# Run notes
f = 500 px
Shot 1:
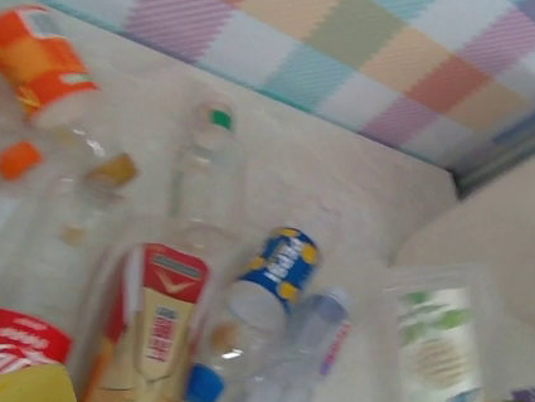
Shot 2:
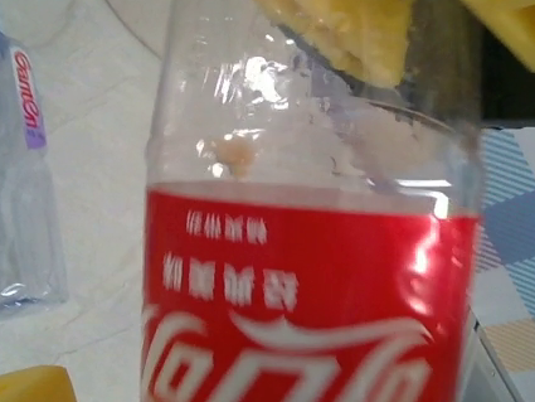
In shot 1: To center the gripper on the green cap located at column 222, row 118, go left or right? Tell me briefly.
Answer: Left.
